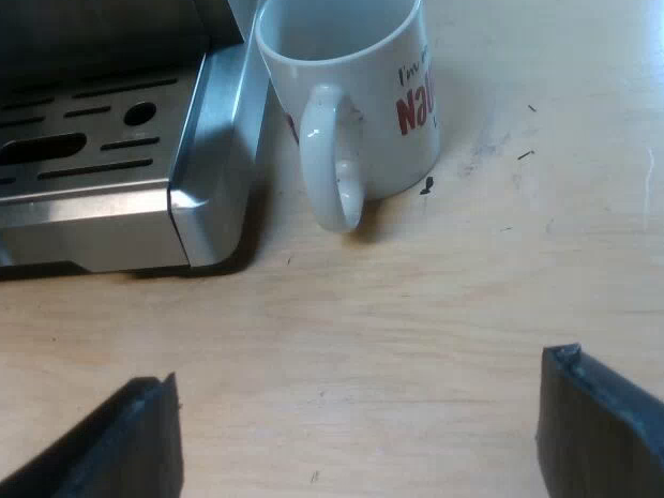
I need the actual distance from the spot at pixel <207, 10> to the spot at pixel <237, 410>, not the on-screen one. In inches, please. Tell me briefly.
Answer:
approx 8.8 in
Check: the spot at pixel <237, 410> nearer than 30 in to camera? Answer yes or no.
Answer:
Yes.
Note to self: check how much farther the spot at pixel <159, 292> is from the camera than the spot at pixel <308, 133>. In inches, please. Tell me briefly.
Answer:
2.9 in behind.
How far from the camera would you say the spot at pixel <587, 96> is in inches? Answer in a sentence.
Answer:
It's about 14.7 in away.
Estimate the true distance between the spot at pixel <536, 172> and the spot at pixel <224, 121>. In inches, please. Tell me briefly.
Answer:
Straight line: 6.6 in.
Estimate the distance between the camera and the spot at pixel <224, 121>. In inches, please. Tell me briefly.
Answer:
Roughly 13.9 in from the viewpoint.
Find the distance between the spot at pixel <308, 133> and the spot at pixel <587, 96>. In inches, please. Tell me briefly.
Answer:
~7.1 in
